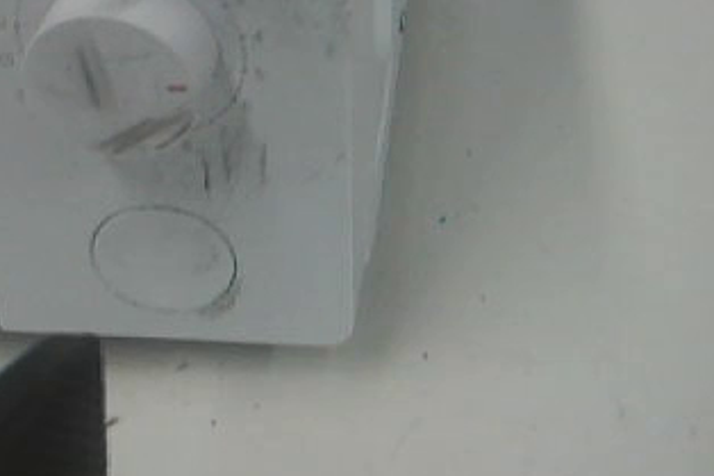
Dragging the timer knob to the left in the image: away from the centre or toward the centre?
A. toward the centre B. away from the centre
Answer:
B. away from the centre
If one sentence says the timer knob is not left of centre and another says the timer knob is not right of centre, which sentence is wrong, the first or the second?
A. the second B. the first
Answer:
B. the first
